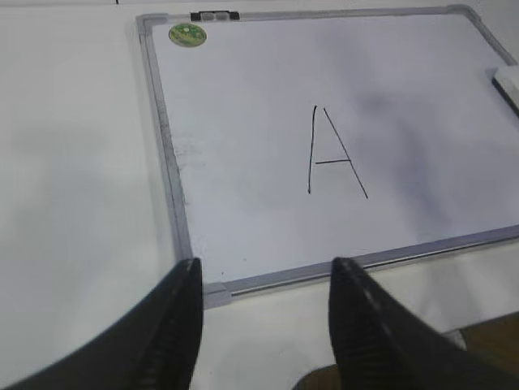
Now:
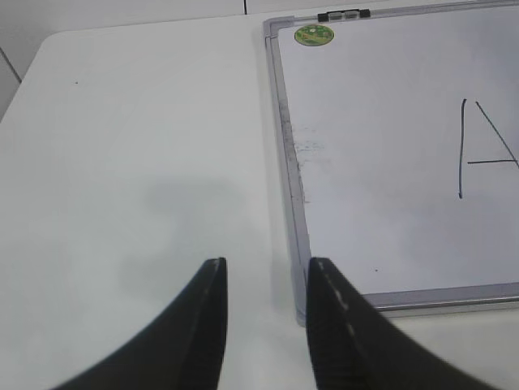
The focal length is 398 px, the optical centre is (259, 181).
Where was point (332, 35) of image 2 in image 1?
[204, 36]
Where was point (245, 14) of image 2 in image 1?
[116, 4]
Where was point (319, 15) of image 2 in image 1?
[191, 14]
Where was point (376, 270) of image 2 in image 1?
[245, 259]
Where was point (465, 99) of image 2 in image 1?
[315, 106]
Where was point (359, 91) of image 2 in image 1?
[230, 96]
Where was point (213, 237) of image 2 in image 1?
[100, 244]
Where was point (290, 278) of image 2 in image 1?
hidden
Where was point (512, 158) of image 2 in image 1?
[348, 158]
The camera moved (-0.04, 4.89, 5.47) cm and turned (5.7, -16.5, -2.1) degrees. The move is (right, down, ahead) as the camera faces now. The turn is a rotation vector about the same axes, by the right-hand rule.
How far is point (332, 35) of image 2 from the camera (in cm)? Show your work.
Match in image 1: (204, 36)
Lens distortion: small
Corrected for the turn = (204, 36) rotated by (-5.7, 16.5, 2.1) degrees = (324, 79)
Disparity in y = 79 − 35 = 44 px
Pixels from centre = 79 − 181 = -102 px
Depth = (focal length × move down − pixels from centre × move ahead) / disparity = (398 × 4.89 − (-102) × 5.47) / 44 = (1946.22 − (-557.94)) / 44 = 2504.16 / 44 = 56.9 cm
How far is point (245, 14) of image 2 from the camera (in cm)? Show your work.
Match in image 1: (116, 4)
Lens distortion: small
Corrected for the turn = (116, 4) rotated by (-5.7, 16.5, 2.1) degrees = (244, 55)
Disparity in y = 55 − 14 = 41 px
Pixels from centre = 55 − 181 = -126 px
Depth = (focal length × move down − pixels from centre × move ahead) / disparity = (398 × 4.89 − (-126) × 5.47) / 41 = (1946.22 − (-689.22)) / 41 = 2635.44 / 41 = 64.3 cm
